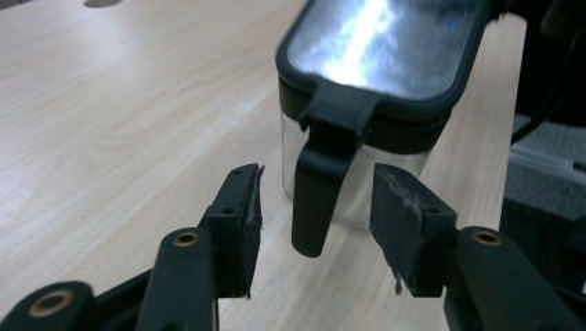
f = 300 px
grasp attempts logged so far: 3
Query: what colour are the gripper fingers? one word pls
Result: black
Query: Looking at this photo, would you say the spot at (x=506, y=253) is nearer to the camera than the spot at (x=499, y=123)?
Result: Yes
Query: How far is the black lid at (x=380, y=42) from the spot at (x=26, y=308), in inches? Roughly is fine.
Result: Around 5 in
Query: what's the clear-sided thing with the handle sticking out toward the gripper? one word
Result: container
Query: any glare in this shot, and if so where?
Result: yes, on top of the lid
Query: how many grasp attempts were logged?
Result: 3 attempts
Query: Tell me the distance from the viewpoint to the black lid at (x=380, y=42). Use inches. Roughly is fine.
Result: Around 5 in
